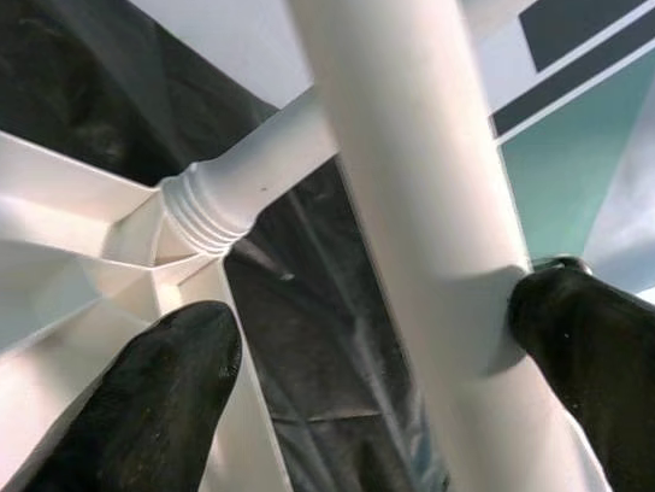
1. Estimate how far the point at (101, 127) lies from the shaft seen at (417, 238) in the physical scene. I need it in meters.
I get 0.28 meters.
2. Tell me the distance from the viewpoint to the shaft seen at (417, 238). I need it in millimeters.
I'd estimate 93 millimeters.
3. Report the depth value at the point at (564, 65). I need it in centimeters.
The camera is 82 centimeters from the point at (564, 65).
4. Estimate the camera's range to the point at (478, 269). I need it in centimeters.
Approximately 9 centimeters.
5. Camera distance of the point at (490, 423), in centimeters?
It's 10 centimeters away.
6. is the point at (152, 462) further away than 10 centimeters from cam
no
